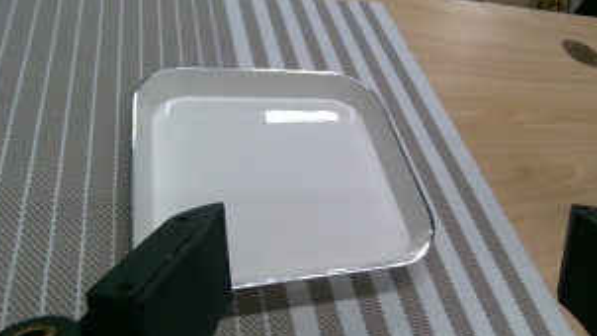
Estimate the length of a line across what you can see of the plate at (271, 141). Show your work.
True size ≈ 15.5 cm
Edges: (133, 178), (414, 178)
Size in pixels = 414 - 133 = 281 px
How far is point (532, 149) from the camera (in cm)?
33.3
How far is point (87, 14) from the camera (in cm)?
29.5
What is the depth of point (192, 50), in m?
0.301
